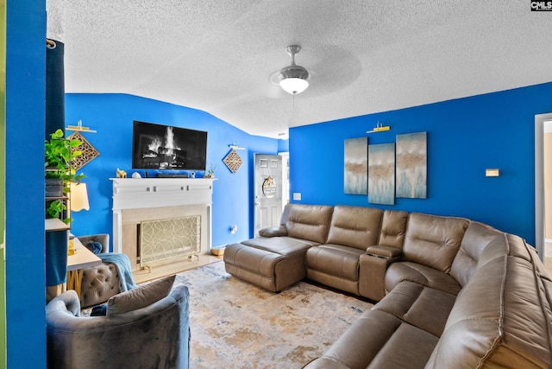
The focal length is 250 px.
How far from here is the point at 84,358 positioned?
1.20 m

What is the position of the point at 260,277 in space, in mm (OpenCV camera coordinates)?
(-192, 1120, 3035)

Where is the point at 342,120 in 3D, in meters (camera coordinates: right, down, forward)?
(1.07, -1.02, 4.03)

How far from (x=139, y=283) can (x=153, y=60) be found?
8.91 ft

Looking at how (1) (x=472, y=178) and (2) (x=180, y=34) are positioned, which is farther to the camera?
(1) (x=472, y=178)

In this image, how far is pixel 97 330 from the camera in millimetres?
1214

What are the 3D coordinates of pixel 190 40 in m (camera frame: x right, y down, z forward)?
(-0.72, -1.21, 2.12)

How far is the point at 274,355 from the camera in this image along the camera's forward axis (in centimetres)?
194

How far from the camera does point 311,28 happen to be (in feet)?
6.31

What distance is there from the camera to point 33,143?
1054mm

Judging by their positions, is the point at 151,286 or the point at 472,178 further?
the point at 472,178

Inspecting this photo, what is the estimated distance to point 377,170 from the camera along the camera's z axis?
362cm

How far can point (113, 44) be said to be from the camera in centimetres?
215

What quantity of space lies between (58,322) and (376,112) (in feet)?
12.7

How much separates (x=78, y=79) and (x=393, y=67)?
3.38 m

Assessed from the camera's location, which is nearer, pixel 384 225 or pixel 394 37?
pixel 394 37

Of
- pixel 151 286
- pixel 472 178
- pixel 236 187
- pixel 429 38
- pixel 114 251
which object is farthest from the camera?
pixel 236 187

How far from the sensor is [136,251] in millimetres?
3656

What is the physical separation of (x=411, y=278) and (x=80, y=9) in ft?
10.9

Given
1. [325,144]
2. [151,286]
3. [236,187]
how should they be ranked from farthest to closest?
[236,187]
[325,144]
[151,286]

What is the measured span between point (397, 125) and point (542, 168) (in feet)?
5.02

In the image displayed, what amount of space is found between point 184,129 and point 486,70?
384cm

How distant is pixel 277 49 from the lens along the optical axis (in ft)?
7.38
